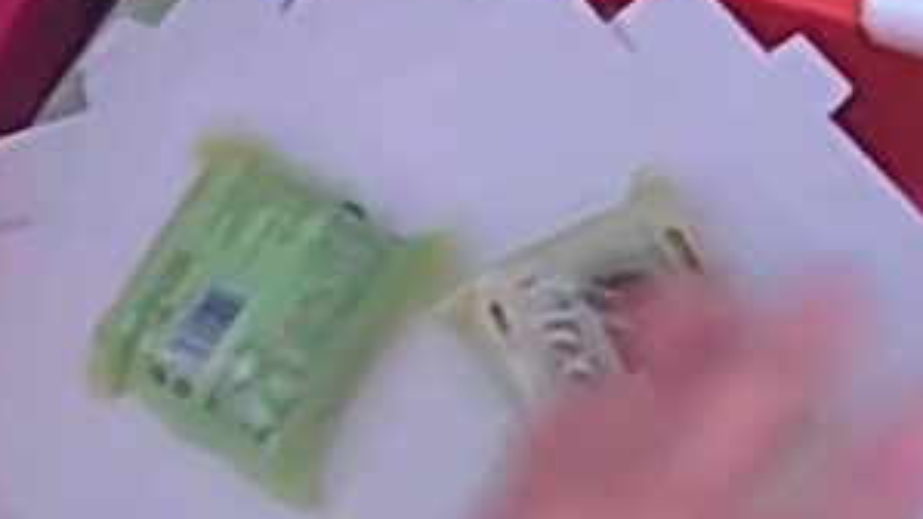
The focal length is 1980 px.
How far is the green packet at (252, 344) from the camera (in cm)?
68.9
